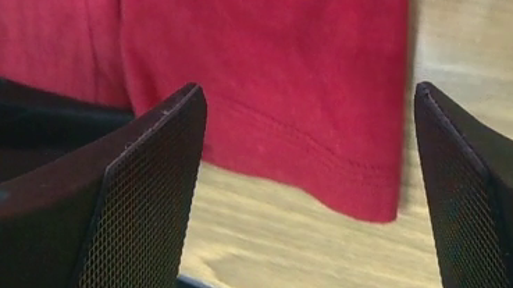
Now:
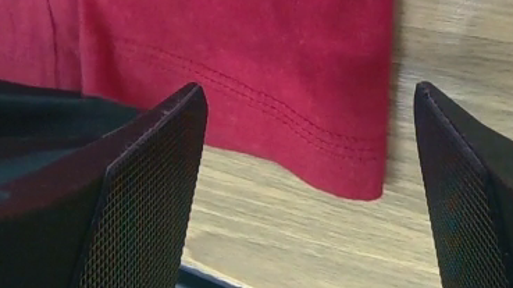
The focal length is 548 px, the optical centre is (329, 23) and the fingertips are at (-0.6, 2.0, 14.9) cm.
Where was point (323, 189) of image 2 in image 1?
[342, 213]
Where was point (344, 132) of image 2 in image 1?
[362, 161]
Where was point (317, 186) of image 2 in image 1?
[337, 210]
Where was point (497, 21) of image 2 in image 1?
[498, 62]
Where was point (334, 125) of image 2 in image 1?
[353, 154]
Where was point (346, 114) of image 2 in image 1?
[364, 144]
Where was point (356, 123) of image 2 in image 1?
[373, 152]
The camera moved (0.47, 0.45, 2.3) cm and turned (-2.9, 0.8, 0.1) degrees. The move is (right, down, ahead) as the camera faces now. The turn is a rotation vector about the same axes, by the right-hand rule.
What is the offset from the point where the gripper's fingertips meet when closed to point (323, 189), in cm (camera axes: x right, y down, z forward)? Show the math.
Match in image 1: (342, 213)
Lens distortion: small
With the camera's turn undone = (342, 213) rotated by (2.9, -0.8, -0.1) degrees = (335, 182)
Shift in x = 335 - 323 = 12 px
Pixels from centre = 335 - 329 = 6 px
Depth = (focal length * move right - pixels from centre * move ahead) / shift = (548 * 0.47 - 6 * 2.3) / 12 = (257.56 - 13.8) / 12 = 243.76 / 12 = 20.3 cm
Right of the camera = (x - centre x) * depth / focal length = (323 - 329) * 20.3 / 548 = -0.2 cm
Down from the camera = (y - centre y) * depth / focal length = (189 - 23) * 20.3 / 548 = 6.1 cm
From the fingertips = (right, down, depth) - fingertips = (-0.2, 6.1, 20.3) - (-0.6, 2.0, 14.9) = (0.4, 4.1, 5.4) cm
Between the fingers? no
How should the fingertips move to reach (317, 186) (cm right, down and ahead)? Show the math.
Match in image 1: (337, 210)
Lens distortion: small
With the camera's turn undone = (337, 210) rotated by (2.9, -0.8, -0.1) degrees = (330, 180)
Shift in x = 330 - 317 = 13 px
Pixels from centre = 330 - 329 = 1 px
Depth = (focal length * move right - pixels from centre * move ahead) / shift = (548 * 0.47 - 1 * 2.3) / 13 = (257.56 - 2.3) / 13 = 255.26 / 13 = 19.6 cm
Right of the camera = (x - centre x) * depth / focal length = (317 - 329) * 19.6 / 548 = -0.4 cm
Down from the camera = (y - centre y) * depth / focal length = (186 - 23) * 19.6 / 548 = 5.8 cm
From the fingertips = (right, down, depth) - fingertips = (-0.4, 5.8, 19.6) - (-0.6, 2.0, 14.9) = (0.2, 3.8, 4.7) cm
Between the fingers? no
